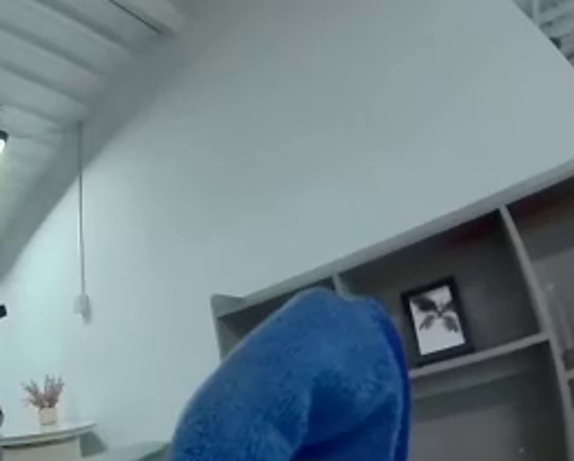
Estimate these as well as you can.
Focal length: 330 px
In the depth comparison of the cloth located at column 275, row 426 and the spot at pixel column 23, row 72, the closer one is the cloth located at column 275, row 426.
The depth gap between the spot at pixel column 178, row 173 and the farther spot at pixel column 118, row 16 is 11 inches.
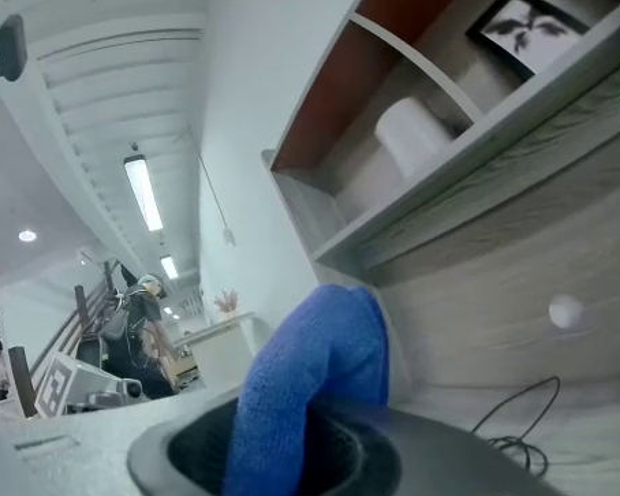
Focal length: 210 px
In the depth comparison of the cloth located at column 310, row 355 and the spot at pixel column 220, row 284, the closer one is the cloth located at column 310, row 355.
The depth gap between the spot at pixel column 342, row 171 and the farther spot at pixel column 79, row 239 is 63 inches.
